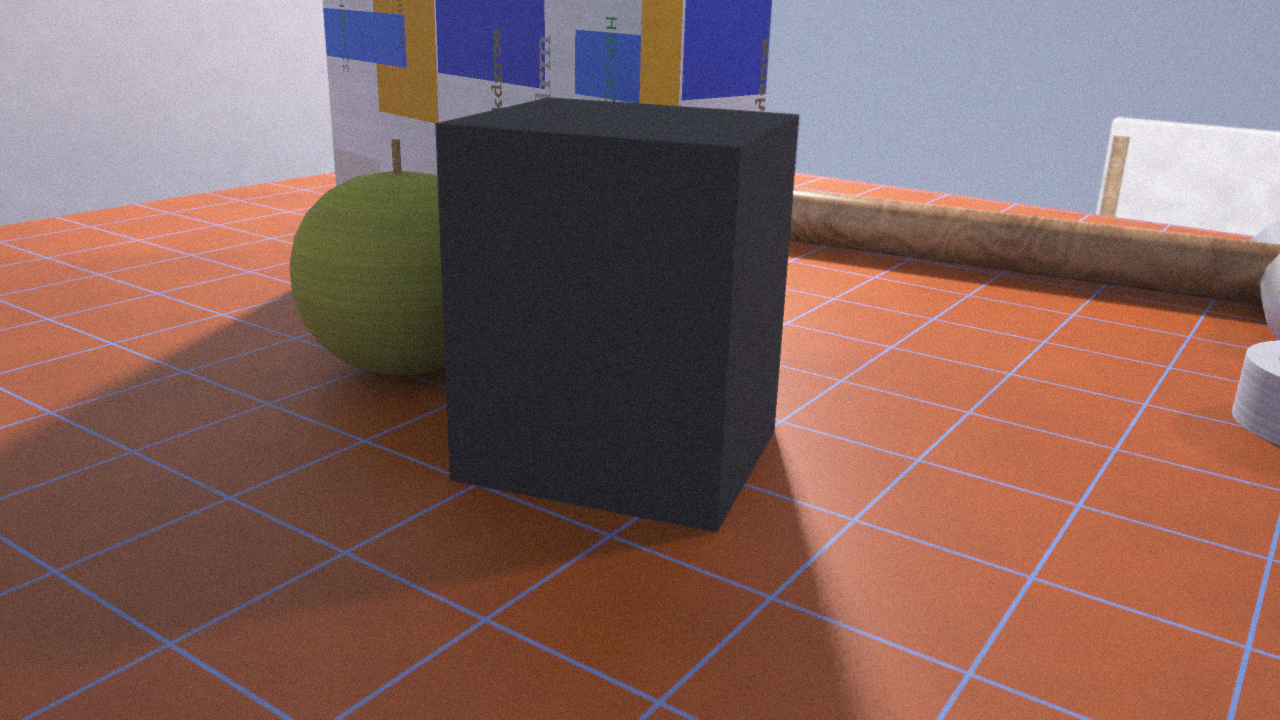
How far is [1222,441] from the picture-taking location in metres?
0.293

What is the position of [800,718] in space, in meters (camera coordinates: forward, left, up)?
(0.178, -0.028, -0.062)

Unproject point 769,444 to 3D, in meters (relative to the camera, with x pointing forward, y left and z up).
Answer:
(0.283, -0.035, -0.023)

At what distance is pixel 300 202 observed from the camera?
0.558 metres

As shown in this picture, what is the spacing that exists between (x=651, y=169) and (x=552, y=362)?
0.051 meters

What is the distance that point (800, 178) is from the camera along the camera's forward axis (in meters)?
0.667

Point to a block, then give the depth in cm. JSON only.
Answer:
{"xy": [614, 300], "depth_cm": 22.7}

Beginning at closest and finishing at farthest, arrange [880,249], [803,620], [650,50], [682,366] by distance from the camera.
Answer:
[803,620] → [682,366] → [650,50] → [880,249]

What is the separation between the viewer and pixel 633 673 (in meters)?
0.188

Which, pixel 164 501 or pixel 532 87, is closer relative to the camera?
pixel 164 501

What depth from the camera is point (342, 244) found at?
290mm

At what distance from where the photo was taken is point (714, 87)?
306 mm

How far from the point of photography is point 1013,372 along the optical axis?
34.1 cm

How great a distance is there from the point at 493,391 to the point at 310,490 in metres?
0.051

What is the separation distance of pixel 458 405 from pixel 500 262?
0.127 feet

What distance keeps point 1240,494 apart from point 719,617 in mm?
148

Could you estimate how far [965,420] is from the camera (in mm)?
302

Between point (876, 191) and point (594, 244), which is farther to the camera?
point (876, 191)
